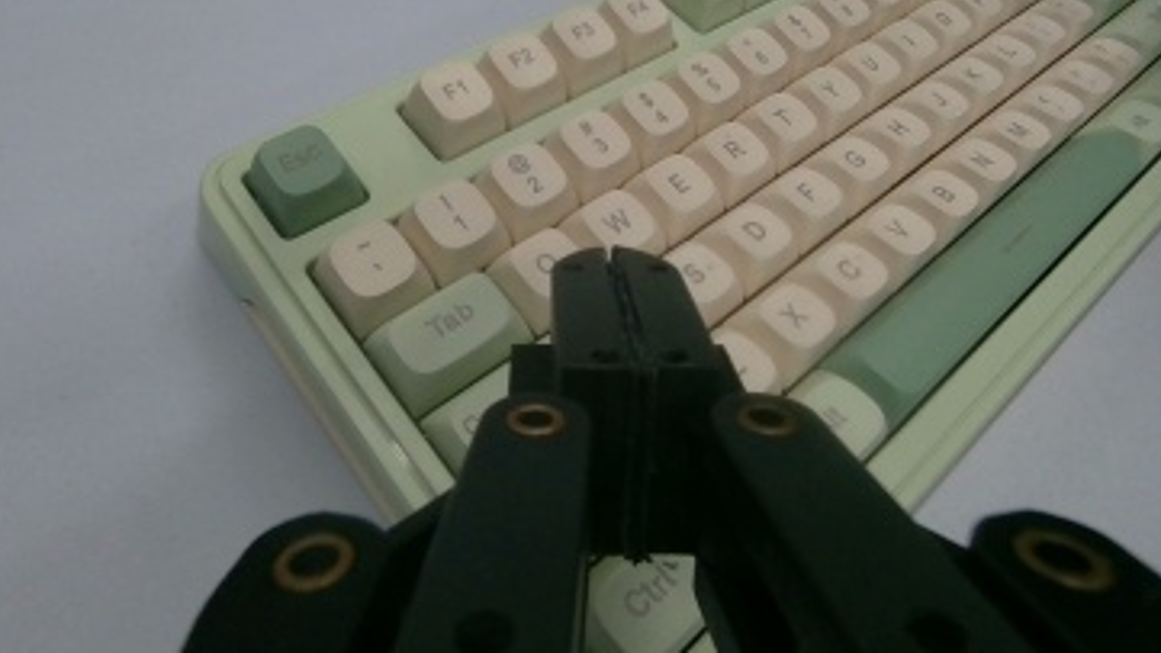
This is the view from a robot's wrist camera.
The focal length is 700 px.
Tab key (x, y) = [445, 326]
